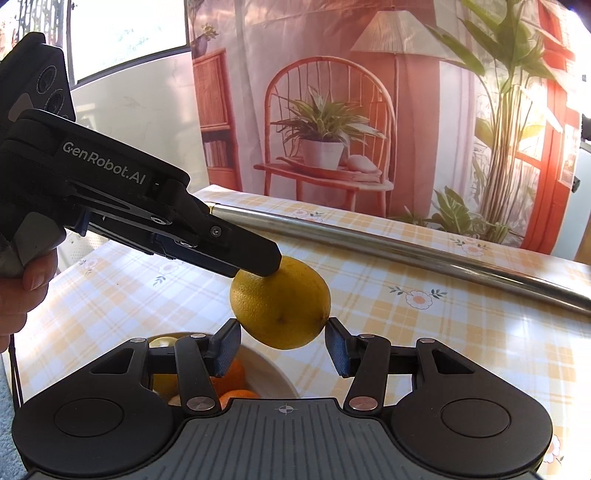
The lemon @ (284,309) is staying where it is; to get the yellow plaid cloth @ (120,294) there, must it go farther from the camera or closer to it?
closer

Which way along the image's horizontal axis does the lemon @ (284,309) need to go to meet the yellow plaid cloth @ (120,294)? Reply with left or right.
left

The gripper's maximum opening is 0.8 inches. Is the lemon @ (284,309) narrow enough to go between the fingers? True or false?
false

